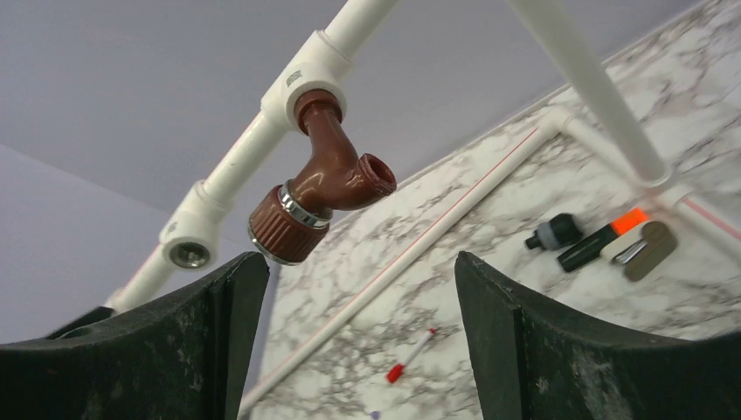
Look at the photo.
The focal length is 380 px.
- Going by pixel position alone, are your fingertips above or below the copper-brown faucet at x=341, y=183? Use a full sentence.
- In the picture, the fingertips are below the copper-brown faucet at x=341, y=183.
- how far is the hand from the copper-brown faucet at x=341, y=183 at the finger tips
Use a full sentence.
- Distance from the claw tips to the copper-brown faucet at x=341, y=183 is estimated at 1.4 inches.
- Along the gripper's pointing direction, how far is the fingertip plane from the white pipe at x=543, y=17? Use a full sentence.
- The approach-axis offset between the TCP and the white pipe at x=543, y=17 is 7.1 inches.
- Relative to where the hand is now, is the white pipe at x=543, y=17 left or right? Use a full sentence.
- For alignment with the white pipe at x=543, y=17, the direction of travel is right.
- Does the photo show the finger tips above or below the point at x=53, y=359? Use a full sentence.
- The finger tips appear above the point at x=53, y=359 in the photo.
